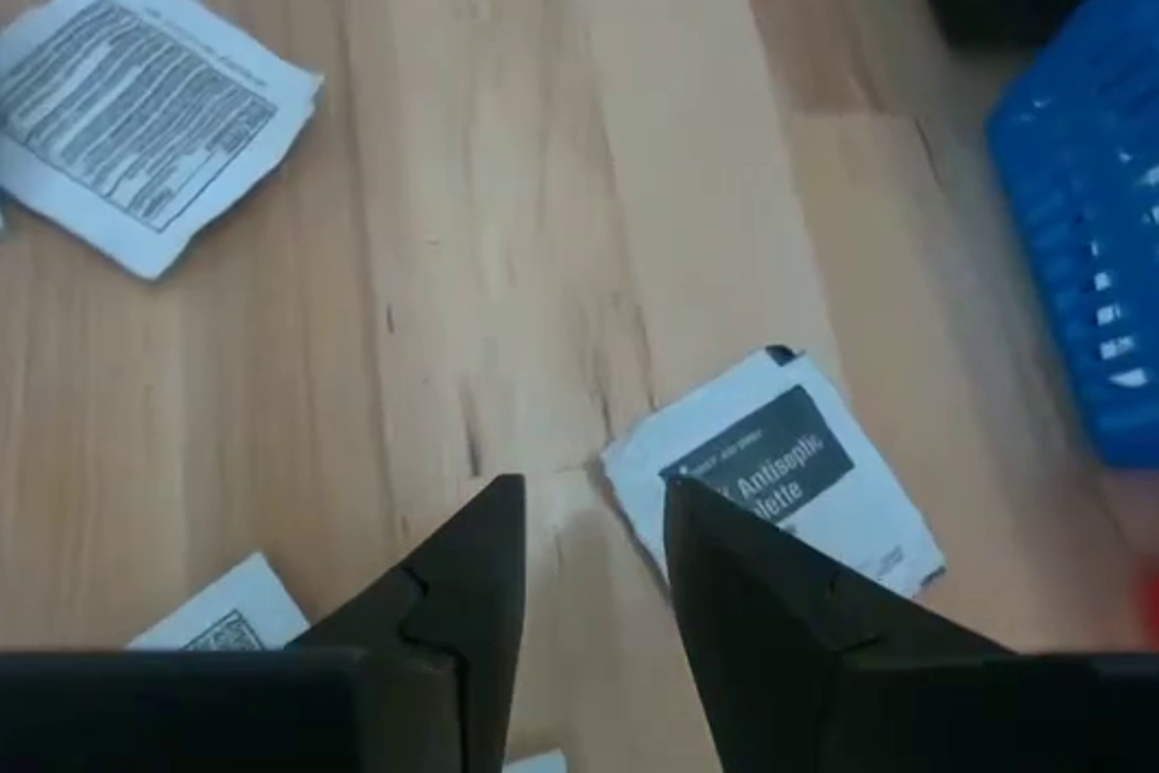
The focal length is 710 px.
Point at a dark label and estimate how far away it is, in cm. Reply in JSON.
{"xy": [773, 459], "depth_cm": 14.0}
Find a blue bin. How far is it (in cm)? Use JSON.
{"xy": [1107, 125], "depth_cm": 13.9}
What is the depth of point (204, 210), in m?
0.131
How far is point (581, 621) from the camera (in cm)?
12.5
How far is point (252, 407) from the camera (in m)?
0.125
